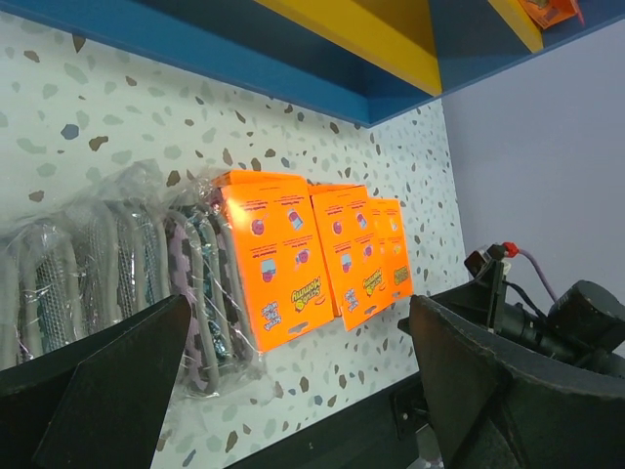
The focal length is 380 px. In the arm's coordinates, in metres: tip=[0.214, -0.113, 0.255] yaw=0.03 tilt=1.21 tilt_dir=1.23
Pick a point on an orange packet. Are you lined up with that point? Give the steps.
Orange packet: pixel (270, 215)
Spot straight below the gripper: (104, 311)
Gap right in the picture ≈ 0.110 m
Gap up in the picture ≈ 0.089 m
Picture right, in the arm's axes = (cos(yaw), sin(yaw)) = (cos(0.03), sin(0.03)) = (1.000, 0.030)
Picture up, in the arm's axes = (-sin(yaw), cos(yaw)) = (-0.030, 1.000)
Move = gap right × picture right + gap up × picture up = 0.110 × (1.000, 0.030) + 0.089 × (-0.030, 1.000) = (0.107, 0.092) m
New position = tip + move = (0.214, -0.113) + (0.107, 0.092) = (0.321, -0.021) m
Distance to move = √(0.107² + 0.092²) = 0.141 m
Lined up (within 0.02 m)? 0.141 ≥ 0.02, so no
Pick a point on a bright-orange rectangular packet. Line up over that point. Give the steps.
Bright-orange rectangular packet: pixel (385, 209)
Spot straight below the gripper: (104, 311)
Gap right in the picture ≈ 0.359 m
Gap up in the picture ≈ 0.156 m
Picture right, in the arm's axes = (cos(yaw), sin(yaw)) = (cos(0.03), sin(0.03)) = (1.000, 0.030)
Picture up, in the arm's axes = (-sin(yaw), cos(yaw)) = (-0.030, 1.000)
Move = gap right × picture right + gap up × picture up = 0.359 × (1.000, 0.030) + 0.156 × (-0.030, 1.000) = (0.354, 0.167) m
New position = tip + move = (0.214, -0.113) + (0.354, 0.167) = (0.568, 0.054) m
Distance to move = √(0.354² + 0.167²) = 0.391 m
Lined up to begin with (within 0.02 m)? 0.391 ≥ 0.02, so no
